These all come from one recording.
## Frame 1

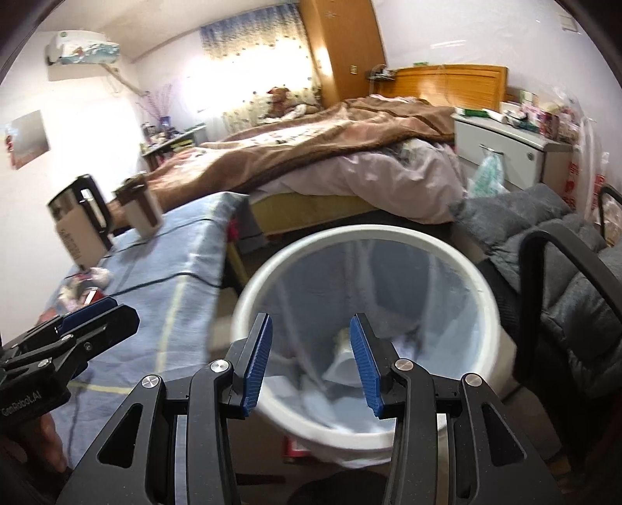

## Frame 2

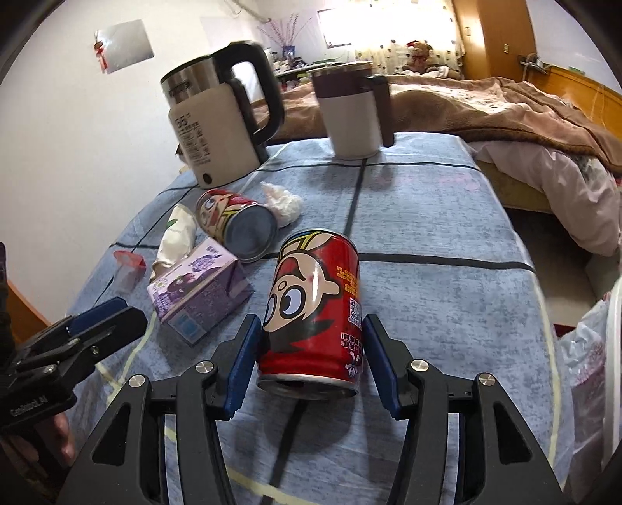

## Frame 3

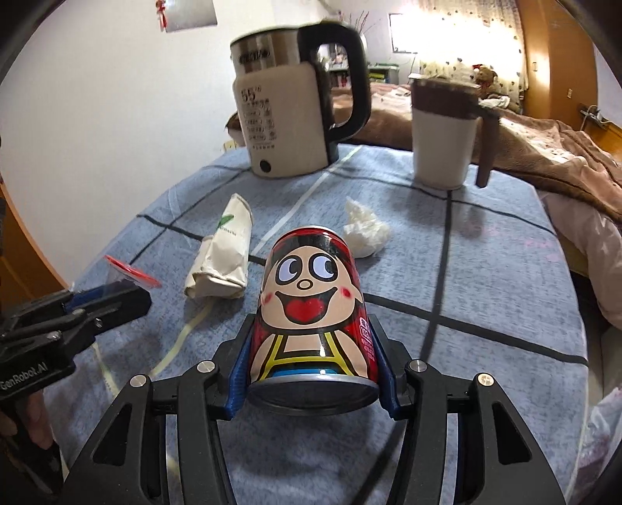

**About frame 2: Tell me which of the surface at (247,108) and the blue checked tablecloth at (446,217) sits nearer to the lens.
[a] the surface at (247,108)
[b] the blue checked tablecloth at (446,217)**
[b]

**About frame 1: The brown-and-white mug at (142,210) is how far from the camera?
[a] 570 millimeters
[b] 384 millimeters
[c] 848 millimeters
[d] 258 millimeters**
[b]

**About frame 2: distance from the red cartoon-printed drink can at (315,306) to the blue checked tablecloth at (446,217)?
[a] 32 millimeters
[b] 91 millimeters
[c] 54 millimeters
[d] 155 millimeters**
[d]

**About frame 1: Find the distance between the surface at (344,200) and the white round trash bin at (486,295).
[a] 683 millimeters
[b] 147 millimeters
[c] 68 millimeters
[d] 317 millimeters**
[a]

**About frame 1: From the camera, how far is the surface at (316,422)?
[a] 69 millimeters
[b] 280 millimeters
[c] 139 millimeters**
[c]

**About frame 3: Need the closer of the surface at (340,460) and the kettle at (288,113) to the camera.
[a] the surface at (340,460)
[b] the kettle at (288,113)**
[a]

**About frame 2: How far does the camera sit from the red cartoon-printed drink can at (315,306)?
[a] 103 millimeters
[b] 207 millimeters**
[a]

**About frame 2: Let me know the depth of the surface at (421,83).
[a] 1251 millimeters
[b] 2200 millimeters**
[a]

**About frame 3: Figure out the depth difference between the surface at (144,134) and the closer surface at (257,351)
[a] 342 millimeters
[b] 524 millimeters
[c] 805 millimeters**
[c]

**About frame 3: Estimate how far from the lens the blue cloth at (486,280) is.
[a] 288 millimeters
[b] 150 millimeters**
[b]

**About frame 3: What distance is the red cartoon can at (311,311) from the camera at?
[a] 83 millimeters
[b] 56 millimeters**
[a]

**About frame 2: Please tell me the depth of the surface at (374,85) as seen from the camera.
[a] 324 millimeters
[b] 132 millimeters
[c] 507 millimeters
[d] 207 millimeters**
[d]

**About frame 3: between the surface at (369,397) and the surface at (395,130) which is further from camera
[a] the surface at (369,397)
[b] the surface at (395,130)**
[b]

